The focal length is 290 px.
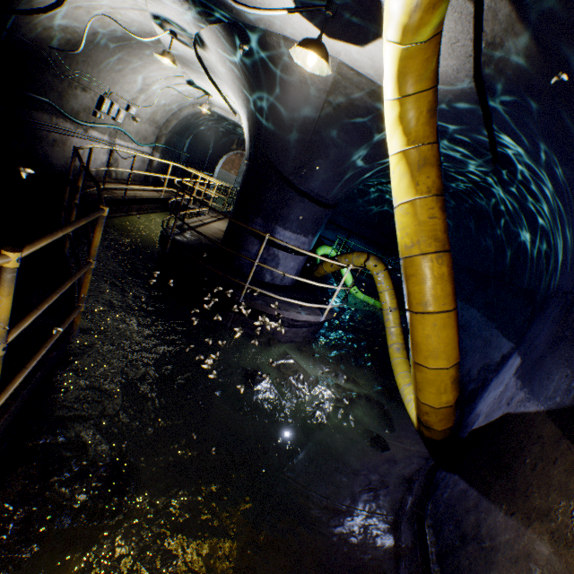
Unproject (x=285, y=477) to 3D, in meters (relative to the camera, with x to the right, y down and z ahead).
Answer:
(-0.02, 2.18, 3.29)

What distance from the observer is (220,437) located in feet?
11.7

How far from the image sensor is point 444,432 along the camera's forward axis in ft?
10.7

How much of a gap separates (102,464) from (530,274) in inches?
280

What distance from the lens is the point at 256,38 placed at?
4.21 metres

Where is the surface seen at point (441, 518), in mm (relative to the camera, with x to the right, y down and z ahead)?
(1406, 2106, 2607)

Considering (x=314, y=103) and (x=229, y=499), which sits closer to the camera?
(x=229, y=499)

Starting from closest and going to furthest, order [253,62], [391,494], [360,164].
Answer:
[391,494] < [253,62] < [360,164]

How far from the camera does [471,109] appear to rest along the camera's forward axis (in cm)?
345

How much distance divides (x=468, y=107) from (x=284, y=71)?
2.71 metres

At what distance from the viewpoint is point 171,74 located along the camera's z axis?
8477mm

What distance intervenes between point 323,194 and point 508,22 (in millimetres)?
4009

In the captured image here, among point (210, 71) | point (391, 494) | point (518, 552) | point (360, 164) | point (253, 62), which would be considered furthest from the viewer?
point (210, 71)

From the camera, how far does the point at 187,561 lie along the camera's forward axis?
2363mm

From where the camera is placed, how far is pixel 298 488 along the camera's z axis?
10.6 feet

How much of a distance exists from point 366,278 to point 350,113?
32.5 feet

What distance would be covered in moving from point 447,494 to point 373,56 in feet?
15.3

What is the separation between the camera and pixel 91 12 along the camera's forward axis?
5227mm

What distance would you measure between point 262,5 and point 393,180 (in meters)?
2.68

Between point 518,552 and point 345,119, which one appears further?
point 345,119

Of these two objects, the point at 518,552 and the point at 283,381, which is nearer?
the point at 518,552

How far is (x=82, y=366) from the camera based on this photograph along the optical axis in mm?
3658

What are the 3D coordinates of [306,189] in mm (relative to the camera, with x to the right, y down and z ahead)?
(396, -2000, 5898)
